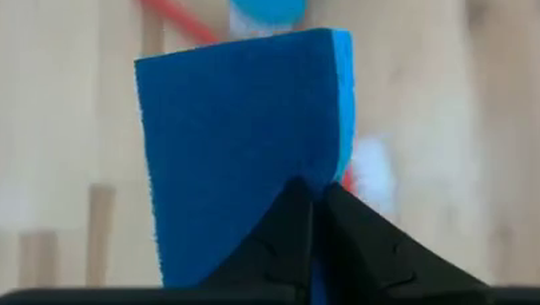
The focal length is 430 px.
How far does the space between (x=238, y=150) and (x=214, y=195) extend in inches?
0.53

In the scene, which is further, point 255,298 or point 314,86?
point 314,86

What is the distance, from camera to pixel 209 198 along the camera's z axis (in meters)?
0.11

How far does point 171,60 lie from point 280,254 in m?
0.07

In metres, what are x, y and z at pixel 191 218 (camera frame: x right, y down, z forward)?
(-0.021, 0.017, 0.116)

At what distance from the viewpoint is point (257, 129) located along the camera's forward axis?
0.11 metres

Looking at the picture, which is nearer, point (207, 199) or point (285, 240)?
point (285, 240)

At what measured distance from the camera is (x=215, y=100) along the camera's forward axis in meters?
0.11

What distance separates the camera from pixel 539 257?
0.760 ft

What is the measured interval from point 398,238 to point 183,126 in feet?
0.21

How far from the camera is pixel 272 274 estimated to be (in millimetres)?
63

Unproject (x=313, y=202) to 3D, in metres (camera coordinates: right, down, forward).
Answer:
(0.009, 0.011, 0.094)

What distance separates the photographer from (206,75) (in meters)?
0.11

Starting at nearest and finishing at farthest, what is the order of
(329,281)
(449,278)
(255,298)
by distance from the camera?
(255,298), (449,278), (329,281)

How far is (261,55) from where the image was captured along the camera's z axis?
0.11m

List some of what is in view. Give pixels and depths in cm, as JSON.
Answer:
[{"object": "blue sponge", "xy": [245, 142], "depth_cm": 10.9}]

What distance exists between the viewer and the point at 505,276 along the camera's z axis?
233mm

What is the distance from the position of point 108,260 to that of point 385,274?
231 millimetres
